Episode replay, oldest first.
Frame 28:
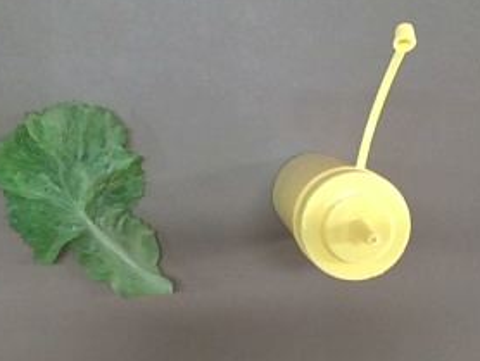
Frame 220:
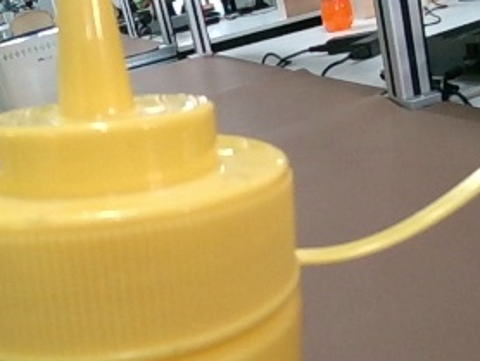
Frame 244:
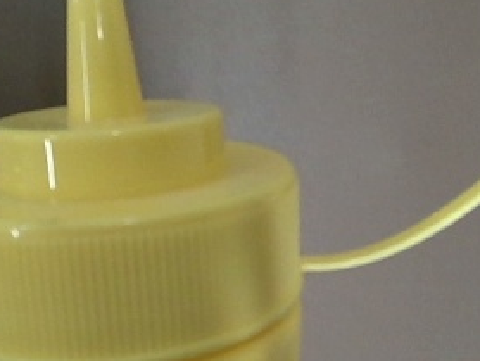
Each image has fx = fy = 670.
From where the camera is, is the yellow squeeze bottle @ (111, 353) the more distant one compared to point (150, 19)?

no

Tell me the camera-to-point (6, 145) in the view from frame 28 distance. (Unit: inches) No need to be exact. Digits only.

20

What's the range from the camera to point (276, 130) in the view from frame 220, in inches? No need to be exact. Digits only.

33

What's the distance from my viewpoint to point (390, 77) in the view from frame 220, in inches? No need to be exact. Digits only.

33

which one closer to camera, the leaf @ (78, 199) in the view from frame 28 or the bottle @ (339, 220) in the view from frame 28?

bottle

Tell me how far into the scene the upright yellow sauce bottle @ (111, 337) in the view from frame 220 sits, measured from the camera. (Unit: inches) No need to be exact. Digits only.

4

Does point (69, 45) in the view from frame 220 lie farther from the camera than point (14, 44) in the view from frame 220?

no

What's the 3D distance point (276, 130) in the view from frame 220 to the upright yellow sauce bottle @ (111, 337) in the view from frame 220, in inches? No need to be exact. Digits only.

29

